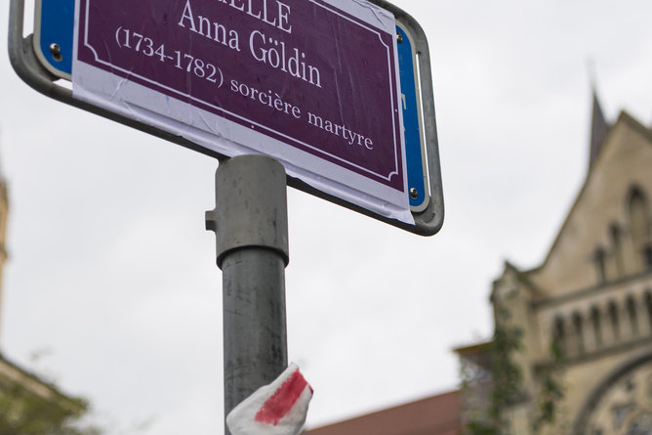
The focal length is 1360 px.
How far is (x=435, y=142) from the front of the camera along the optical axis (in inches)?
118

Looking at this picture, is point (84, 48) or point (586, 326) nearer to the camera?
point (84, 48)

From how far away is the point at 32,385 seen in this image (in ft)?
97.2

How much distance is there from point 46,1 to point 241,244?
22.2 inches

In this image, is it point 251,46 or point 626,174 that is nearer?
point 251,46

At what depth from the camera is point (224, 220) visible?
247 centimetres

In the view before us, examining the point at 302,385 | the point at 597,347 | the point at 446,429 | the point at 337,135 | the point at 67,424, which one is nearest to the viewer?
the point at 302,385

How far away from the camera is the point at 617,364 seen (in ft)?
133

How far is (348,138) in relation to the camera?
281 cm

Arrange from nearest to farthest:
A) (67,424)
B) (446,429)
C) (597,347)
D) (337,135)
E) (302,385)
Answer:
(302,385) → (337,135) → (67,424) → (597,347) → (446,429)

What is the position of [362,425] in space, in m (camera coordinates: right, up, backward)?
(1.54, -8.72, -57.36)

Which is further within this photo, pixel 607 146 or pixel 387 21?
pixel 607 146

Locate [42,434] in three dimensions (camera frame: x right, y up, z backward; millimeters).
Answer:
(-4545, -3472, -21964)

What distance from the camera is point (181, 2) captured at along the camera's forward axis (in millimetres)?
2634

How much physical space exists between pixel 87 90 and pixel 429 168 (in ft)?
2.84

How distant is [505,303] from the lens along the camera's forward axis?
41.4 m

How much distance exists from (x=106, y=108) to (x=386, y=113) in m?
0.72

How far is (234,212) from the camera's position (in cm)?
246

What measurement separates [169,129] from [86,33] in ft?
0.75

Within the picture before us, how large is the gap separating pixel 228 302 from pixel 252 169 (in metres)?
0.27

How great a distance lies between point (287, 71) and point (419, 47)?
20.3 inches

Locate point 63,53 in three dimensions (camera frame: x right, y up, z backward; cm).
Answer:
(-47, 29, -244)

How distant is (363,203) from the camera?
2.78 metres
